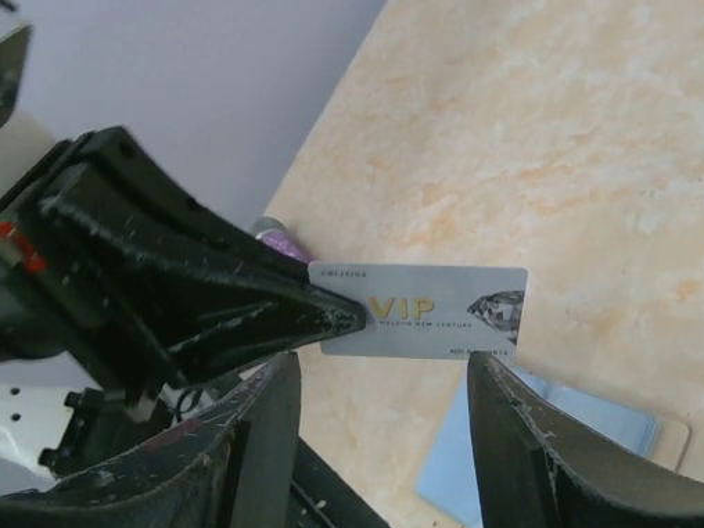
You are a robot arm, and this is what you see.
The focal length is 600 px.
Q: Compute the depth of the spot at column 392, row 130 in camera coordinates.
A: 647mm
Q: Straight-line distance, the spot at column 320, row 356 to the spot at column 392, row 130?
A: 258mm
Q: How far is the spot at column 456, row 409 located from the spot at column 237, row 186?
A: 550mm
Q: What's the depth to the spot at column 345, row 359?
A: 517mm
Q: What's the distance to the spot at column 324, row 214 from the camera position?
A: 674mm
